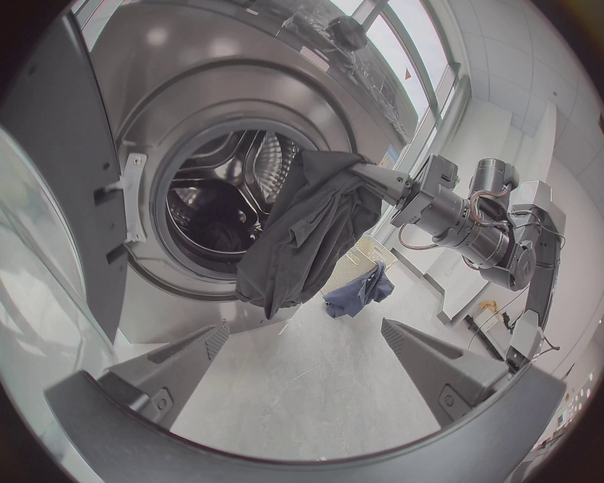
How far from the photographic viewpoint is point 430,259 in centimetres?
193.5

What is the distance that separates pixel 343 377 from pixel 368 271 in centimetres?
46.8

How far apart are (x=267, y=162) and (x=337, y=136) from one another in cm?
31.8

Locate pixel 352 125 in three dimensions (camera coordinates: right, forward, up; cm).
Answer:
(8.7, 24.1, 20.1)

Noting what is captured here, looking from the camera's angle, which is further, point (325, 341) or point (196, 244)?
point (325, 341)

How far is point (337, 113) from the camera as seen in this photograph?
0.718 ft

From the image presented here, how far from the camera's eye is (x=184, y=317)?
0.323m

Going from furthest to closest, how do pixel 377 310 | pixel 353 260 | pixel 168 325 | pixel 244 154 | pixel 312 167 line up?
pixel 377 310
pixel 353 260
pixel 244 154
pixel 168 325
pixel 312 167

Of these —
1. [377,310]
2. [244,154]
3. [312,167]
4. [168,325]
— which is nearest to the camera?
[312,167]

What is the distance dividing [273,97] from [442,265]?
2806 mm

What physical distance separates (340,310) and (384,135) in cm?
76.8

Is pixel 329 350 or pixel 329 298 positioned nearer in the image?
pixel 329 350

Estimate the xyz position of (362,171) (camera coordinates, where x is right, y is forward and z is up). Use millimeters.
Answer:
(69, 174, 80)

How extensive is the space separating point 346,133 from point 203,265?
14.36 inches

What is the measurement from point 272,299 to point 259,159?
0.448 meters

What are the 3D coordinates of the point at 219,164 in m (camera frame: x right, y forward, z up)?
(-0.241, 0.422, 0.223)

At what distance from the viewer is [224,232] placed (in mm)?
447

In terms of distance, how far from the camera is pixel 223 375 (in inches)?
14.91

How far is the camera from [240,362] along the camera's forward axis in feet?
1.442

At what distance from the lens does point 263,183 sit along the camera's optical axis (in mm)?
543

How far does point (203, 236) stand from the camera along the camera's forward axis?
0.406 m

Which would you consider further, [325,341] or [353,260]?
[353,260]

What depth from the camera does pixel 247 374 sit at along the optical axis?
1.360ft
